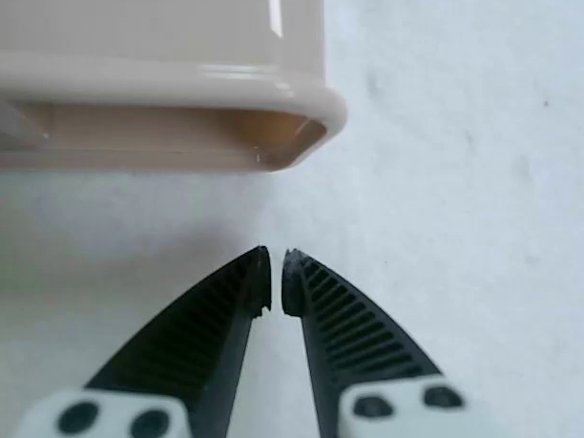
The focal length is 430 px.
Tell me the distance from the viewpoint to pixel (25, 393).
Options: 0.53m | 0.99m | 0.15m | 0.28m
0.15m
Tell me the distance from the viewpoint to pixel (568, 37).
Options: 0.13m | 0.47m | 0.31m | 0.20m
0.20m
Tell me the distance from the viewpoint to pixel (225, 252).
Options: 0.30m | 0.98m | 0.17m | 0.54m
0.17m
